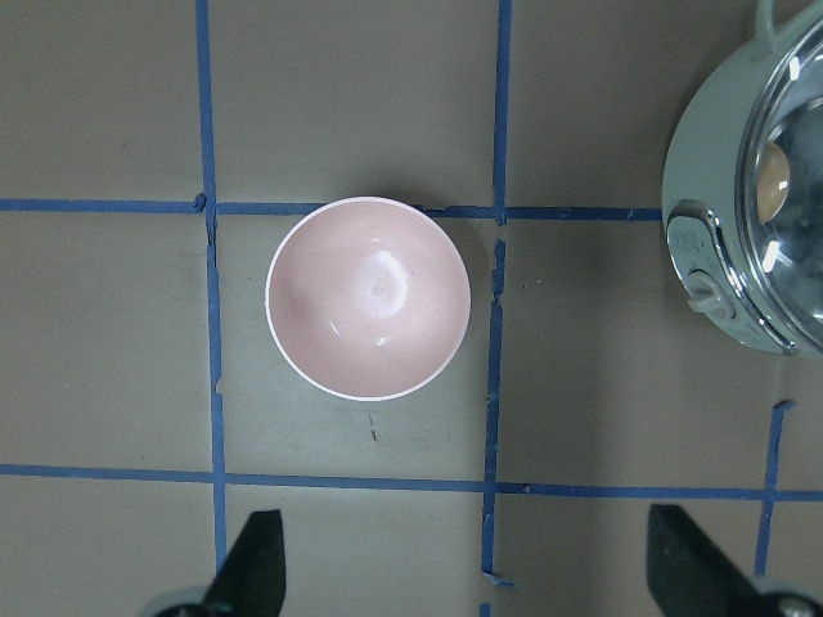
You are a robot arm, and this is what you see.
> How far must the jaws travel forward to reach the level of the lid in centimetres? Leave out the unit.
26.4
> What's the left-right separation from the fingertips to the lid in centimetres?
right: 23.5
